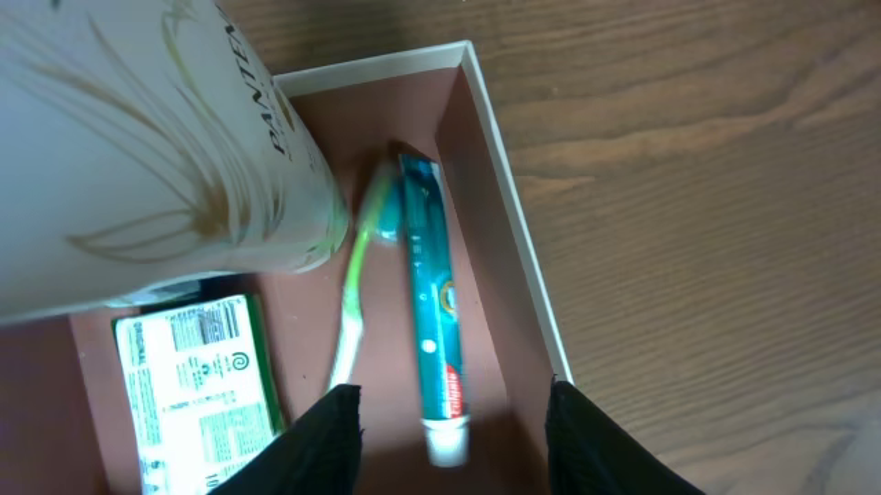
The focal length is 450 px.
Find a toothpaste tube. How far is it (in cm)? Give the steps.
Location: (438, 344)
Edges: (421, 158), (449, 466)
Apparent span = √((449 − 421)² + (466 − 158)²) = 309 px
Actual span ≈ 14.8 cm
Distance from the camera = focal length × actual span ÷ apparent span = 450 × 14.8 ÷ 309 = 21.6 cm
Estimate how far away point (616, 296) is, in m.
0.244
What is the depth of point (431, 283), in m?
0.207
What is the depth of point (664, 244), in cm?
25.1
